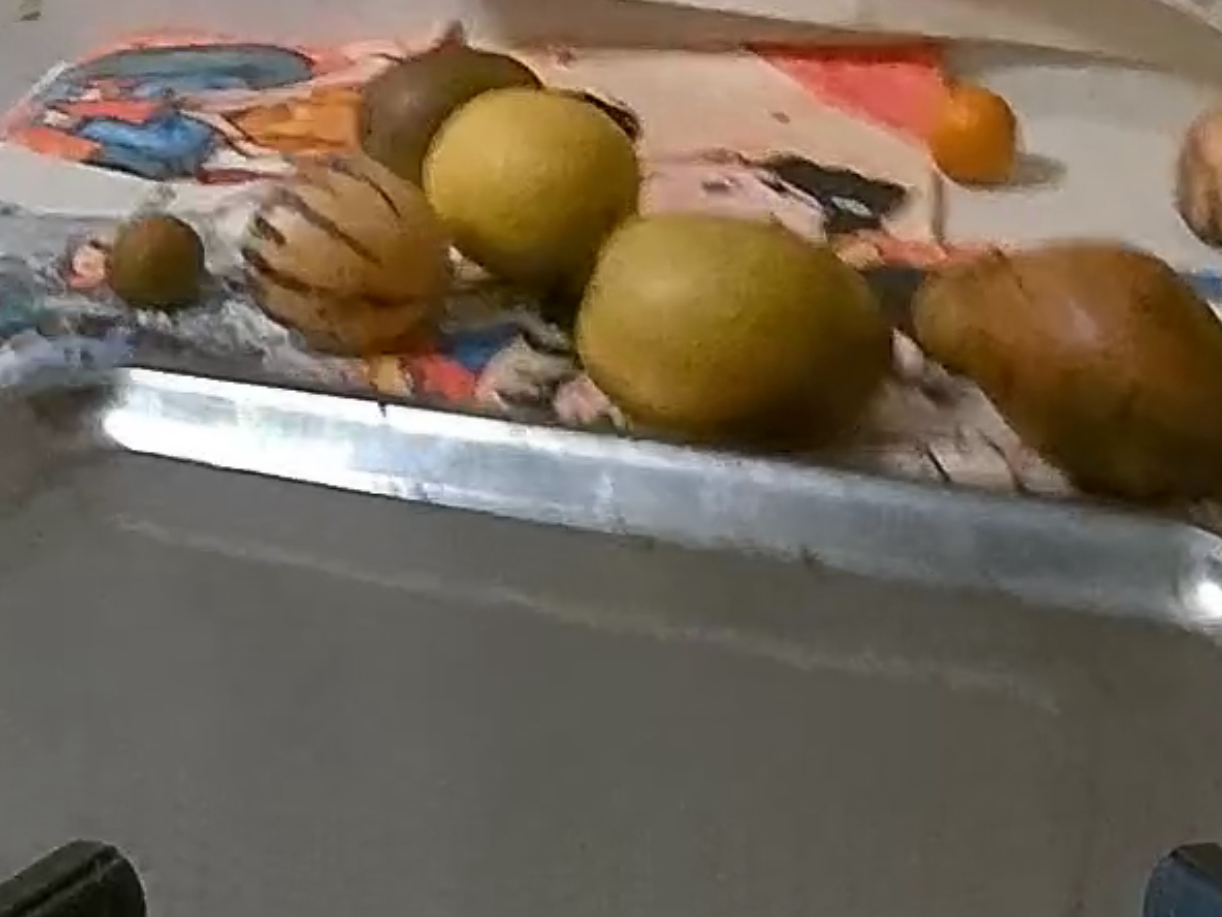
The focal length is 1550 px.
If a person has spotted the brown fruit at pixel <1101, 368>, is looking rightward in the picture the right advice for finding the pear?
no
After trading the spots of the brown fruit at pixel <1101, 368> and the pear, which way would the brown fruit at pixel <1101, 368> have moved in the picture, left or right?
left
